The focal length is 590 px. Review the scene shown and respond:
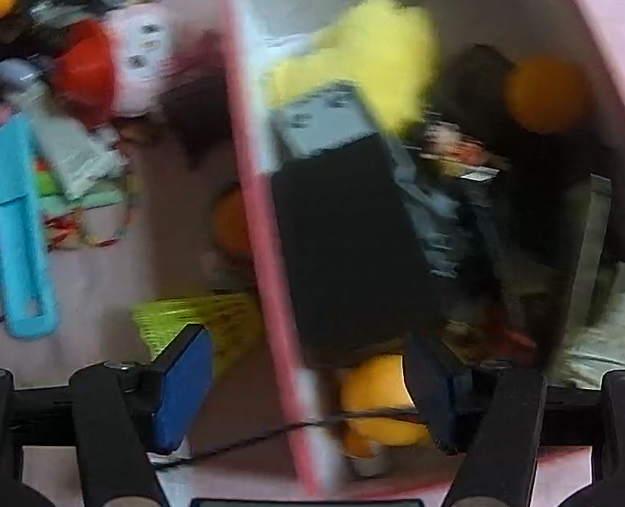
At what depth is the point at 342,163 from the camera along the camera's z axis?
26.3 centimetres

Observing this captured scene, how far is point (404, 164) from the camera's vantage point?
0.923 feet

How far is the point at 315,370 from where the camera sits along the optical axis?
246 mm

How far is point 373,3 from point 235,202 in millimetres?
139

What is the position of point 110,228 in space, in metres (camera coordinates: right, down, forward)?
(-0.127, -0.014, 0.361)

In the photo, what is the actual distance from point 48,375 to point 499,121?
0.31 meters

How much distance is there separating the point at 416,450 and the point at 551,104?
182 mm

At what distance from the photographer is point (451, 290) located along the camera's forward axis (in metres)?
0.25

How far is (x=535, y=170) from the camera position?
28.8cm

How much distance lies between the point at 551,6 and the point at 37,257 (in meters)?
0.34

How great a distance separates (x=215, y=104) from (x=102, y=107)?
71 millimetres

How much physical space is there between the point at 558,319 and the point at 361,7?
20.4cm

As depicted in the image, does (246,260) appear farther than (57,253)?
No

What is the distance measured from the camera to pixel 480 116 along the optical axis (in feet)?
0.97

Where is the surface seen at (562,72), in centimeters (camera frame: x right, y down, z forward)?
(12.5, -8.8, 26.7)

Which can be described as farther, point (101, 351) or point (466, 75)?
point (101, 351)

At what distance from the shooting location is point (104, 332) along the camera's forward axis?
1.132 feet

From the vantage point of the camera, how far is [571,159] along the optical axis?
0.29 metres

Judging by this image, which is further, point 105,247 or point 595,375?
point 105,247

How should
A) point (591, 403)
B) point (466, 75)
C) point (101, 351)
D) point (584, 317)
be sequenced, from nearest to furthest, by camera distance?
point (591, 403) → point (584, 317) → point (466, 75) → point (101, 351)

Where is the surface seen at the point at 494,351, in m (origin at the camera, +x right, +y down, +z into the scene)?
(0.073, 0.041, 0.231)

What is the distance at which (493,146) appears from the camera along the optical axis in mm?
289

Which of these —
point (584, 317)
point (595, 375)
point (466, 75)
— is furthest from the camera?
point (466, 75)
